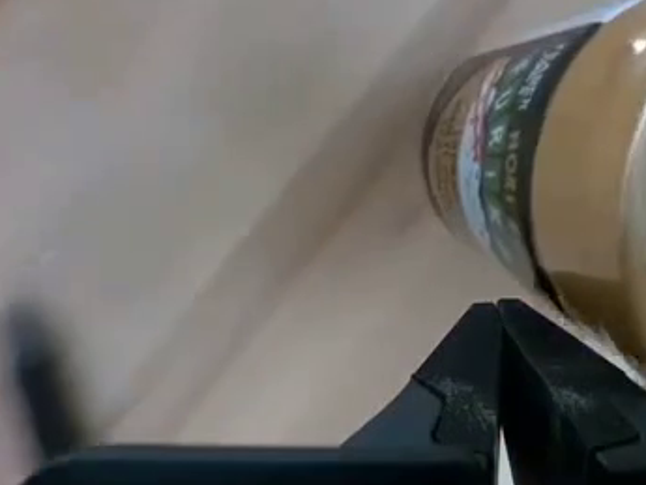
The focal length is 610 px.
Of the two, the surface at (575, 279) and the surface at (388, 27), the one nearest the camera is the surface at (575, 279).
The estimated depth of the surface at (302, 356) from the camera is 0.18 m.
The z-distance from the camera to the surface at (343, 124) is 0.16 m.
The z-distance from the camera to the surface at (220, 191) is 0.17 m.
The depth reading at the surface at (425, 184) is 0.17 m.
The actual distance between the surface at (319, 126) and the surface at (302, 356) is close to 0.07 m.
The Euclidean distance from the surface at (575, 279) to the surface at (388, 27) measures 0.10 m.
